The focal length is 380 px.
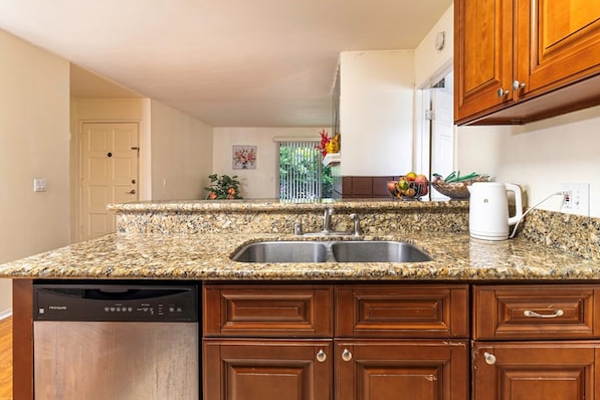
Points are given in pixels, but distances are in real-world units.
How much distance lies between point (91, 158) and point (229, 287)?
510cm

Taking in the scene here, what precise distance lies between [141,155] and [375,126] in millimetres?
3463

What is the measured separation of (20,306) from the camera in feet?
3.68

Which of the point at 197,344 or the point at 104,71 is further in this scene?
the point at 104,71

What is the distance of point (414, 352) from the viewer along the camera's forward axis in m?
1.09

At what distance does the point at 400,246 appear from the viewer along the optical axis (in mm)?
1617

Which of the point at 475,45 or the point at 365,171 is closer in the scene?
the point at 475,45

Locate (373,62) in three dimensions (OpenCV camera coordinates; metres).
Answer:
(0.65, -1.21, 3.39)

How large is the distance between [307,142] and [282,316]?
7.21m

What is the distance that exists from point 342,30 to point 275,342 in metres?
2.51

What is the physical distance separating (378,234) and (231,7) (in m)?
1.81

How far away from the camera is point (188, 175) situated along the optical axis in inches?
268

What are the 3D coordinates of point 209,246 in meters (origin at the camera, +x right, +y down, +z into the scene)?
(-0.34, 0.18, 1.43)

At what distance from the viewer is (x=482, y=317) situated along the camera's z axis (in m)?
1.09

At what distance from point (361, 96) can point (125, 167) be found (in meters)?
3.60

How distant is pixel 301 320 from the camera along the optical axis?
3.64 feet

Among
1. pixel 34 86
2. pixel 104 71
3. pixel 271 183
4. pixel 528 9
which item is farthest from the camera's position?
pixel 271 183

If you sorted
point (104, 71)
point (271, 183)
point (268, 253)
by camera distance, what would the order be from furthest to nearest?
point (271, 183) > point (104, 71) > point (268, 253)

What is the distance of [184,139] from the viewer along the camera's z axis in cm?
661

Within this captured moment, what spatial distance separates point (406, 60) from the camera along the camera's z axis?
338 cm

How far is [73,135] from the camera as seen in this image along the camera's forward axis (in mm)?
5270

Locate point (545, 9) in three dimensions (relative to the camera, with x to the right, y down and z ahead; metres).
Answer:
(0.64, -0.50, 1.01)
